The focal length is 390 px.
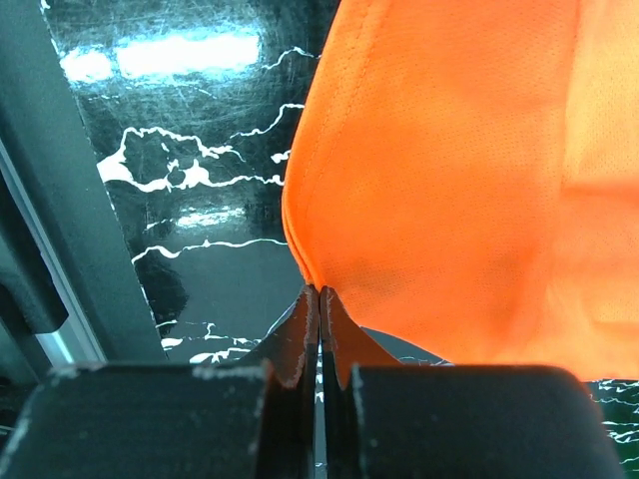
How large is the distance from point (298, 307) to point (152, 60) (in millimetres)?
92

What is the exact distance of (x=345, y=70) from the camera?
0.127 metres

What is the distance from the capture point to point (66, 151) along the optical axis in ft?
0.465

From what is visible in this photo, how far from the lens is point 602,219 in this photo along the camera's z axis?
16.0 centimetres

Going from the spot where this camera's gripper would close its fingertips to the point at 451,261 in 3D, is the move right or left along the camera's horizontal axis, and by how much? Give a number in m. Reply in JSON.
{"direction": "right", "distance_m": 0.054}

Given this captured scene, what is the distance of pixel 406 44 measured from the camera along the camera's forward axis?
12.4cm

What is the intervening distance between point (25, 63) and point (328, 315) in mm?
128

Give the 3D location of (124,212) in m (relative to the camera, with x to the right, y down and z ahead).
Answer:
(-0.077, -0.012, 0.150)

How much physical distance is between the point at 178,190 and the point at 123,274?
57mm

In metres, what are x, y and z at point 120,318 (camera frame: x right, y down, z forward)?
(-0.099, 0.037, 0.190)

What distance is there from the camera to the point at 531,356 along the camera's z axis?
0.181 metres

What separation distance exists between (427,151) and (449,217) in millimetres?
28

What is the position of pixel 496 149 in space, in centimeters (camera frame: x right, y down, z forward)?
(6.2, -3.4, 14.0)

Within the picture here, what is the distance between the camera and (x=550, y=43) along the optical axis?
4.84 inches

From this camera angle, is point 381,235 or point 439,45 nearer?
point 439,45

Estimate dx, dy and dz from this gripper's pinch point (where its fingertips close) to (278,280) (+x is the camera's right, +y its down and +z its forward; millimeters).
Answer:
(-18, -3, 22)

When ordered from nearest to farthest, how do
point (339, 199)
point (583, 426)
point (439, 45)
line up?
point (583, 426) → point (439, 45) → point (339, 199)

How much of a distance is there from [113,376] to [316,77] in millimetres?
115

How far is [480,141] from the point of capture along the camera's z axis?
0.456 ft

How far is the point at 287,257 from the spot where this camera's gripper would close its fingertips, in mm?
25

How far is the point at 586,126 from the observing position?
0.138 meters

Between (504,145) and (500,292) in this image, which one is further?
(500,292)

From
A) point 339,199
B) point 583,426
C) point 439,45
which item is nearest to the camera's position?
point 583,426

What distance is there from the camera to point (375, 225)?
0.152 meters

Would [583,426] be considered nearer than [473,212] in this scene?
Yes

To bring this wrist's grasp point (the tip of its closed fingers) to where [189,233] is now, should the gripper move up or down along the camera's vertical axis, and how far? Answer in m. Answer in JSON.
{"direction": "up", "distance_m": 0.024}

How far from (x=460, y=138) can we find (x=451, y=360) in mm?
103
